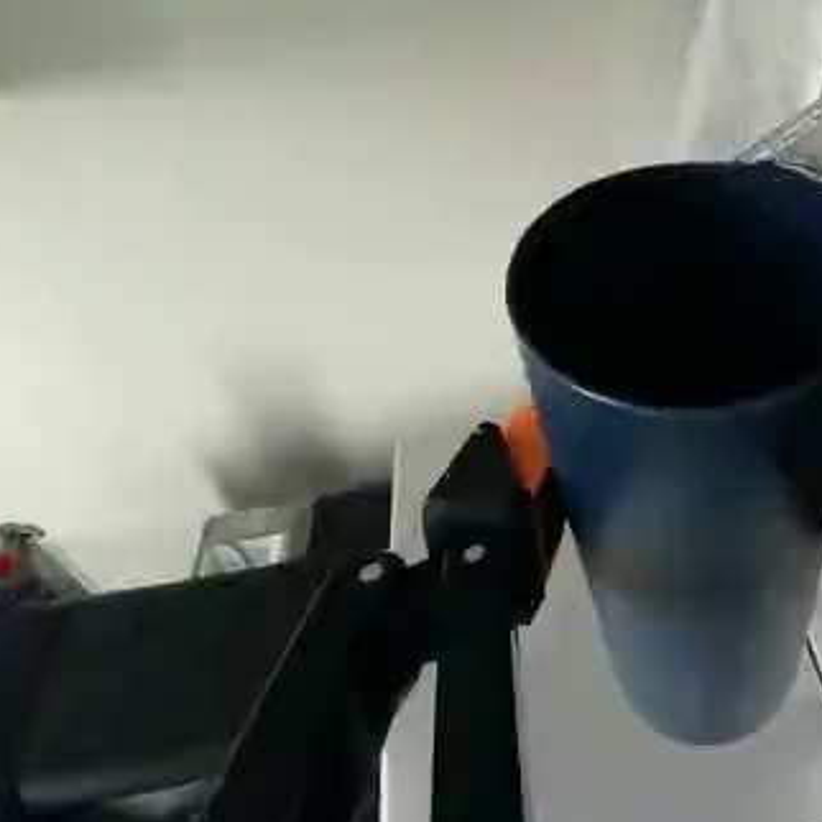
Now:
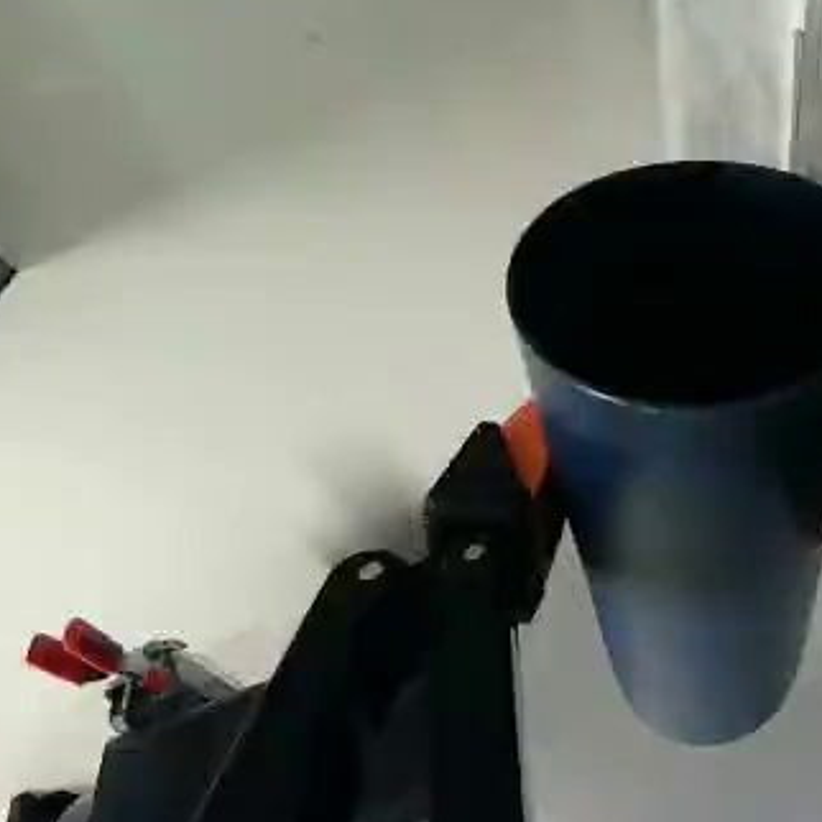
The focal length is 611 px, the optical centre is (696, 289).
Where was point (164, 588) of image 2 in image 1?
[31, 468]
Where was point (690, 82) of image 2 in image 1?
[716, 84]
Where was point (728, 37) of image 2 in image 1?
[765, 50]
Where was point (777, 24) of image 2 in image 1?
[813, 51]
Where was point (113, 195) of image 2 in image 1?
[89, 42]
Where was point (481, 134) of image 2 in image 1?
[496, 79]
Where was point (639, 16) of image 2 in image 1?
[683, 6]
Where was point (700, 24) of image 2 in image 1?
[742, 30]
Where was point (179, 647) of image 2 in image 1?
[37, 535]
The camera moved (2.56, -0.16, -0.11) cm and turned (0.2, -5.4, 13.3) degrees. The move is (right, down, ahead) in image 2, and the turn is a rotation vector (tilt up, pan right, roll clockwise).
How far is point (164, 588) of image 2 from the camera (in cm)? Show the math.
Match in image 1: (31, 468)
Lens distortion: too large to triangulate
Depth ≈ 58.7 cm
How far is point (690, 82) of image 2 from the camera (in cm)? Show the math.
Match in image 1: (716, 84)
Lens distortion: small
With the camera's turn undone = (716, 84) rotated by (-0.2, 5.4, -13.3) degrees = (726, 80)
Shift in x = 726 - 690 = 36 px
Pixels from centre = 726 - 696 = 30 px
Depth = (focal length × move right - pixels from centre × move ahead) / shift = (611 × 2.56 - 30 × (-0.11)) / 36 = (1564.16 - (-3.3)) / 36 = 1567.46 / 36 = 43.5 cm
